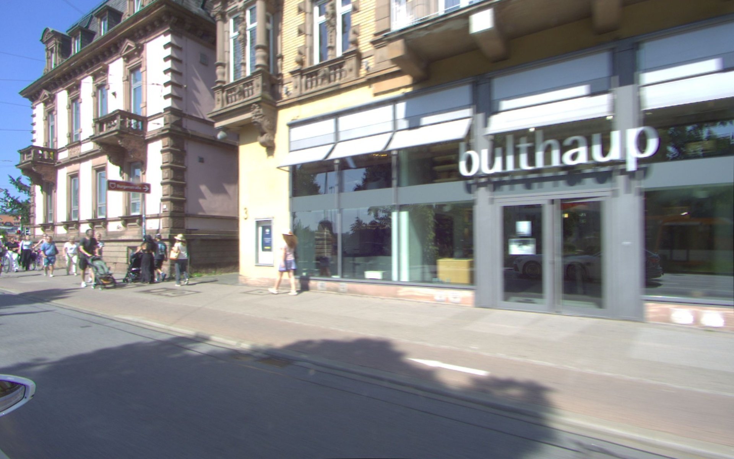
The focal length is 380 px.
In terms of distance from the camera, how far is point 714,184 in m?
5.96

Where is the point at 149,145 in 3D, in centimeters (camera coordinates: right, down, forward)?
(-919, -366, 1582)

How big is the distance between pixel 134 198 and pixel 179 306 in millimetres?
10801

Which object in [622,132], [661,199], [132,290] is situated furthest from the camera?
[132,290]

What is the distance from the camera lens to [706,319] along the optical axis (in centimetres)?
598

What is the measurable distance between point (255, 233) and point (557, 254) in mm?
8675

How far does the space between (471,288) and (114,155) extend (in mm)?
16336

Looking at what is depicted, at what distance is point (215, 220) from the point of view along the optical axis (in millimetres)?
16488

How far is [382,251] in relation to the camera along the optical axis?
51.6 ft

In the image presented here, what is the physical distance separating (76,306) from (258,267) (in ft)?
15.1

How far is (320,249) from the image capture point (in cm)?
1108

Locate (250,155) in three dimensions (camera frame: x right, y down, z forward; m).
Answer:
(-3.80, -2.52, 12.18)

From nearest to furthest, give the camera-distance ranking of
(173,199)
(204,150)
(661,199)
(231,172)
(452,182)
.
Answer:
(452,182), (661,199), (173,199), (204,150), (231,172)

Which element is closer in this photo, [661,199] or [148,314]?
[148,314]

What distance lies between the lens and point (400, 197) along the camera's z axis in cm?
895

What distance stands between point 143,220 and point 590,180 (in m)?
16.3

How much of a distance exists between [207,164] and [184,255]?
5445 mm

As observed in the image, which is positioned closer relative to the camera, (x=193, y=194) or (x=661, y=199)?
(x=661, y=199)

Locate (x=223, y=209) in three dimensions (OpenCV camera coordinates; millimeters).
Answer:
(-6459, -1187, 16836)

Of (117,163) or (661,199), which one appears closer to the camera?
(661,199)

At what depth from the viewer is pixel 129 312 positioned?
7.98 meters

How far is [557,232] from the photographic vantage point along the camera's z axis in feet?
22.8

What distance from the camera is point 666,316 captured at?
6.24 metres
